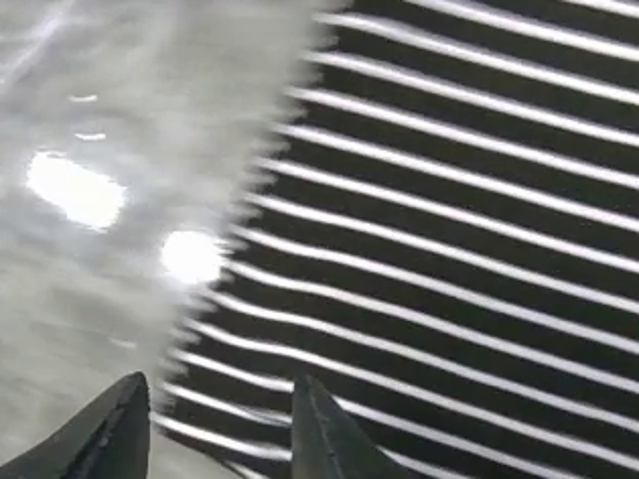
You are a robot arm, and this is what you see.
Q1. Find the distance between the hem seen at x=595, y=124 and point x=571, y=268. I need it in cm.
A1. About 3.6cm.

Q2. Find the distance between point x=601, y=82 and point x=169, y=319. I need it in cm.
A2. About 12.9cm.

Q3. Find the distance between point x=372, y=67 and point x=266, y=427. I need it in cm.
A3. About 10.3cm.

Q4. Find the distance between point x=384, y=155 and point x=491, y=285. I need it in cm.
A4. About 4.4cm.

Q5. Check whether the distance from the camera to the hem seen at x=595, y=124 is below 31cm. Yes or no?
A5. yes

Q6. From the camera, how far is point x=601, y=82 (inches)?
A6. The camera is 8.0in from point x=601, y=82.

